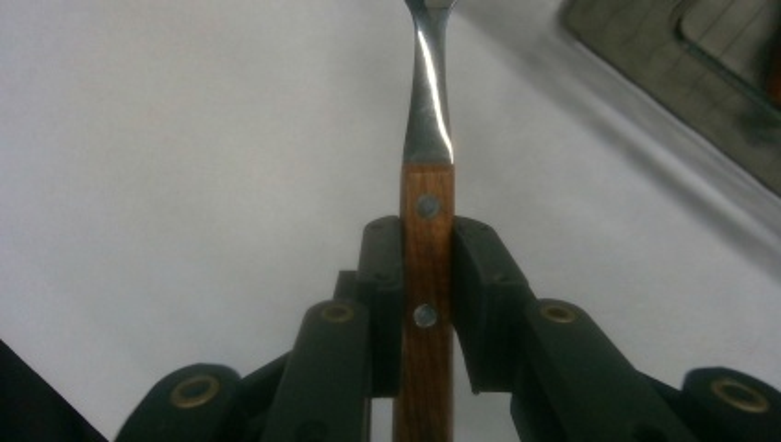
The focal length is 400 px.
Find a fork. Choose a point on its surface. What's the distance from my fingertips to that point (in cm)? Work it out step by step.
Where the fingertips would meet: at (421, 244), depth ≈ 11.2 cm
Fork: at (424, 229), depth ≈ 8.3 cm
Forward = object depth - fingertip depth = 8.3 - 11.2 = -2.9 cm
Right of the fingertips ≈ -0.2 cm
Down from the fingertips ≈ -0.5 cm
Total distance = √(forward² + right² + down²) = √((-2.9)² + (-0.2)² + (-0.5)²) = 2.9 cm
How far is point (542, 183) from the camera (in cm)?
15.6
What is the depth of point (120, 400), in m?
0.155
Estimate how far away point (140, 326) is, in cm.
15.7
